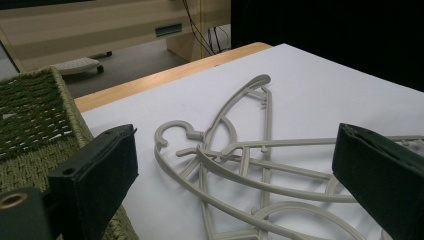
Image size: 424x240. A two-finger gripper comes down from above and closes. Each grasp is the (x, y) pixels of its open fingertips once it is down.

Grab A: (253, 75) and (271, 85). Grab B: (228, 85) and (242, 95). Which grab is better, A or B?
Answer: A

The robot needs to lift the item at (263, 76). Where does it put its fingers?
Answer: [[248, 79], [260, 85]]

